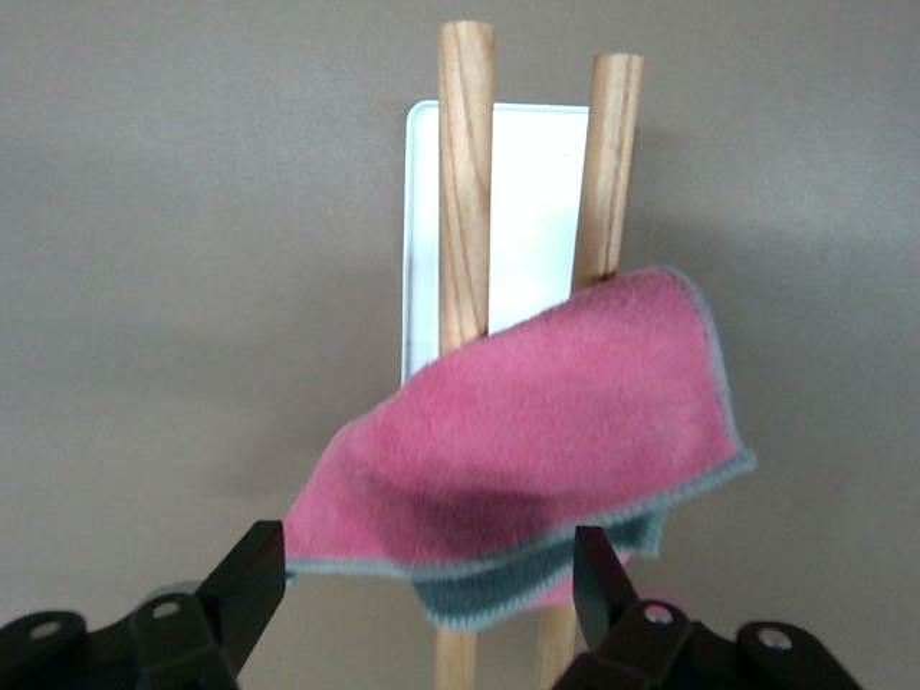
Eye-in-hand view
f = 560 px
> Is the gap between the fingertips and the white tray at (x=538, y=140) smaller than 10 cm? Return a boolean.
false
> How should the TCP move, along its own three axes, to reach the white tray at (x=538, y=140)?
right 4.5 cm; up 15.3 cm; forward 11.3 cm
